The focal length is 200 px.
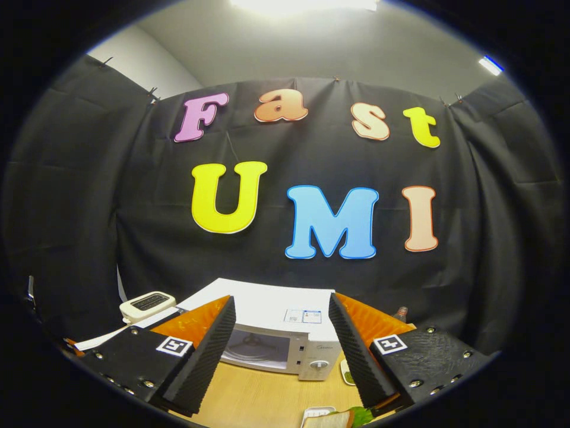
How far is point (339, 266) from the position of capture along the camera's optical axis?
66.6 cm

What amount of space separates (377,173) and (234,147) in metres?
0.59

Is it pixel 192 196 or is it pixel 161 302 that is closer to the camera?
pixel 161 302

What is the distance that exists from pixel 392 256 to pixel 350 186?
13.90 inches

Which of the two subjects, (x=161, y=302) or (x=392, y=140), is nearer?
(x=161, y=302)

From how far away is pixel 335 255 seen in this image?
2.199 feet

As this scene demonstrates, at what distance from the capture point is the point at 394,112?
27.21 inches

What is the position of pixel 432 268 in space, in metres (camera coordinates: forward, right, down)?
(0.601, 0.636, 0.261)

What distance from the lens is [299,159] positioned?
70.2cm

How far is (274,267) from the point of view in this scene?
68.1 centimetres

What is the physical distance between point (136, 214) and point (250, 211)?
0.59 m

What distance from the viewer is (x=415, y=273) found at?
616 mm

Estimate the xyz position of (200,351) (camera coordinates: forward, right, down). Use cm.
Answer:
(6.2, -4.0, 7.5)

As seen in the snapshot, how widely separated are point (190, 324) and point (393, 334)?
0.12 m

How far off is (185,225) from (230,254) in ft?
0.77

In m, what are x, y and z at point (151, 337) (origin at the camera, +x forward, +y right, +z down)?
(0.057, -0.067, 0.070)

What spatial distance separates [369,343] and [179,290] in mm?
852

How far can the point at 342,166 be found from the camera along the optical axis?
0.69m

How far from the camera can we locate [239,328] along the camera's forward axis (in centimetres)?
33.4

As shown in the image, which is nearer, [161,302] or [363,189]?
[161,302]

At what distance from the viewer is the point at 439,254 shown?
60.3cm
